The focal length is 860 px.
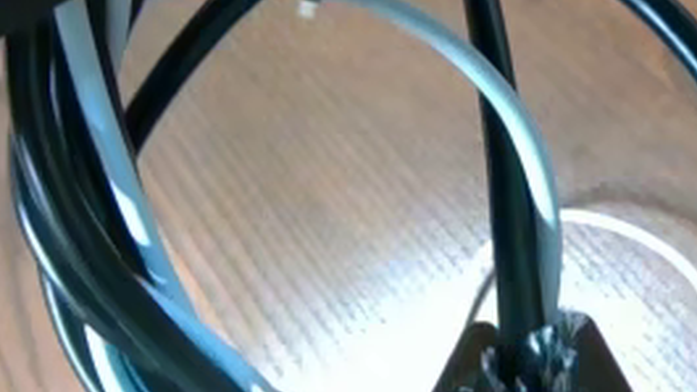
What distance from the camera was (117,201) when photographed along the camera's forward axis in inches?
4.10

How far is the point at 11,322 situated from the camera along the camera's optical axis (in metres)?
0.388

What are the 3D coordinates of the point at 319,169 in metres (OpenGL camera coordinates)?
(-0.009, 0.010, -0.309)

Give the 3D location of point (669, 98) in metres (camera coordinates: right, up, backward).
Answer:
(0.096, 0.029, -0.242)

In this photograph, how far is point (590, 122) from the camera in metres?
0.255

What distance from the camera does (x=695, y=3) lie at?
9.38 inches

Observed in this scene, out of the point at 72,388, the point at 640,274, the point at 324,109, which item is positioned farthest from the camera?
the point at 72,388

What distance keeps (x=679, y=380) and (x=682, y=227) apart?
4.3 cm

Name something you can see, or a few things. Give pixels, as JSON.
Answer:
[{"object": "black cable", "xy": [514, 198]}]

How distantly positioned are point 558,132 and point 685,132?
0.040m

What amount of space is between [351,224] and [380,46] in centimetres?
6.3

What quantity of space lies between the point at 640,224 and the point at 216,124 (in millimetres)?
166

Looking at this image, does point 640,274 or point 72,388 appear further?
point 72,388

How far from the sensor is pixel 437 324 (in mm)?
281

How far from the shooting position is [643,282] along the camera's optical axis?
0.245 metres

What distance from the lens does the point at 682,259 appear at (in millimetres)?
239

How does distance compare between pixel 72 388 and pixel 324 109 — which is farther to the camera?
pixel 72 388

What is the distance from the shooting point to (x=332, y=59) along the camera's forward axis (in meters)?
0.309
